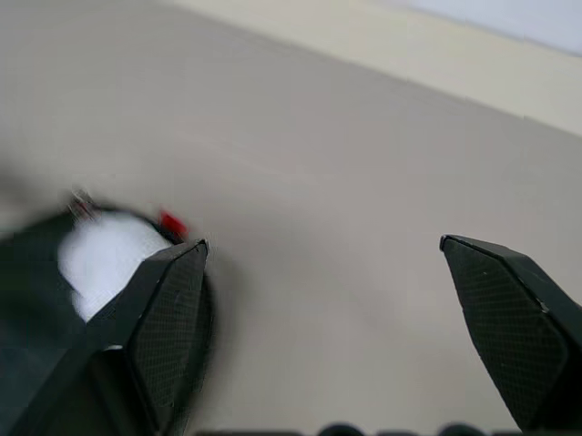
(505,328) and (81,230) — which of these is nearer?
(505,328)

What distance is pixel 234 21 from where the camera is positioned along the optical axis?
1.393 feet

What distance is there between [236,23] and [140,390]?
0.449 m

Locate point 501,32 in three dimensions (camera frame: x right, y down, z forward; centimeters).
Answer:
(22.4, -19.8, 38.1)

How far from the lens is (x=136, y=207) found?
10.11 inches

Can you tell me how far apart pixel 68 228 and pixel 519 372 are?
25.6cm

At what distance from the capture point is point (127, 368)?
60 mm

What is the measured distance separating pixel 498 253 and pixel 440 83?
0.360 metres

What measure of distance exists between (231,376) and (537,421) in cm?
17.0

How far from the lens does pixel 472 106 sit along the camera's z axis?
37.2cm

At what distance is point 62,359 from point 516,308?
8.4 cm

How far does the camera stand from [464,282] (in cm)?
9.4

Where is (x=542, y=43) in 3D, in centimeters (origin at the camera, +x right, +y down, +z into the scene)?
(26.3, -18.3, 37.5)

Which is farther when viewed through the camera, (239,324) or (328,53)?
(328,53)

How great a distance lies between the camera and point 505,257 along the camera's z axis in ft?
0.259

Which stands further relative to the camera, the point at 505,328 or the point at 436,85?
the point at 436,85

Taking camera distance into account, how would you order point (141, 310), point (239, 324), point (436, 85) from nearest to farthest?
1. point (141, 310)
2. point (239, 324)
3. point (436, 85)

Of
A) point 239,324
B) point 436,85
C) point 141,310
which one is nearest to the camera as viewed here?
point 141,310

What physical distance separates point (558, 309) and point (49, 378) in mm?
87

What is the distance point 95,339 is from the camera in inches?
2.35

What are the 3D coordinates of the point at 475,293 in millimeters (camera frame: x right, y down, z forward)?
(46, 19, 89)

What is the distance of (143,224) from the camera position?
231mm

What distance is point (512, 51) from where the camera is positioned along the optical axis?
380 millimetres
